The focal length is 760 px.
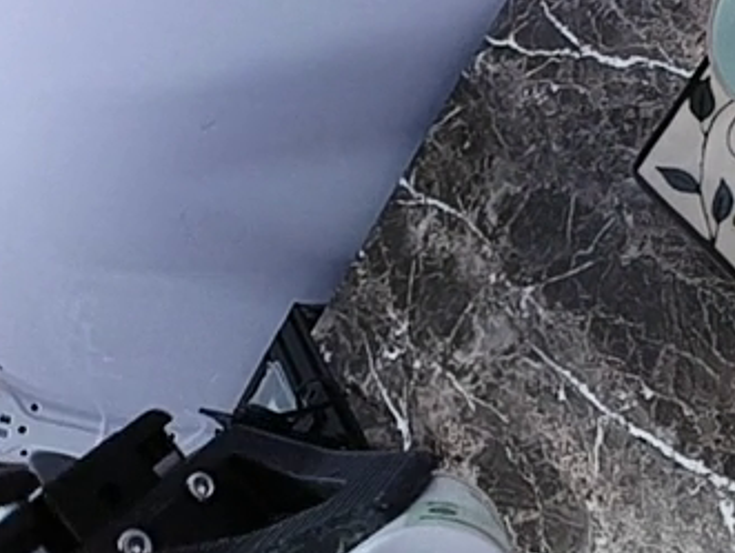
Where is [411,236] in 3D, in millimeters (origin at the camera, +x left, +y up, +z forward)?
(-41, 37, 703)

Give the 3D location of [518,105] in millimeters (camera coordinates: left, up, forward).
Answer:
(-127, 144, 623)

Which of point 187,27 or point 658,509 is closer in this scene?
point 658,509

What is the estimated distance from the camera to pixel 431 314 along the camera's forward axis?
2.123ft

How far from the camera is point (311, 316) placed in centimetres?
83.9

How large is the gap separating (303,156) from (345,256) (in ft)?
0.432

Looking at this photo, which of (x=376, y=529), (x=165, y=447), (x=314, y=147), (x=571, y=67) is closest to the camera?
(x=376, y=529)

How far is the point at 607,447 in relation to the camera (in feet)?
1.528

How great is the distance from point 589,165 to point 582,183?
0.56 inches

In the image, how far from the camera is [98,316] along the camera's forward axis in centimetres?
75.6

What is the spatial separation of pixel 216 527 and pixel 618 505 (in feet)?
1.190

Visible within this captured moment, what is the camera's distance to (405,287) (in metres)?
0.690

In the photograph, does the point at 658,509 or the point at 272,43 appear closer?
the point at 658,509

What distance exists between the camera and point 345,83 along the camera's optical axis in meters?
0.718

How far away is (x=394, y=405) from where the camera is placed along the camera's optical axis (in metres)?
0.657

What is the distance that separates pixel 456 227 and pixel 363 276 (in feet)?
0.447

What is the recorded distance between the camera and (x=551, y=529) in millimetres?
485

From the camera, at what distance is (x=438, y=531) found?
0.322ft

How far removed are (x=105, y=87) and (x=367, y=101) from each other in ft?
0.836

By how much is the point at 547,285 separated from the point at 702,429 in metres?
0.172

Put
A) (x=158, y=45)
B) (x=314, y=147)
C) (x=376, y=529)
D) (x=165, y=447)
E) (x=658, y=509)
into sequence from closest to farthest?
(x=376, y=529)
(x=165, y=447)
(x=658, y=509)
(x=158, y=45)
(x=314, y=147)

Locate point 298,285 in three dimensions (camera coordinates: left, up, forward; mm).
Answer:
(74, -10, 820)

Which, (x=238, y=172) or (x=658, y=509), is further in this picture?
(x=238, y=172)
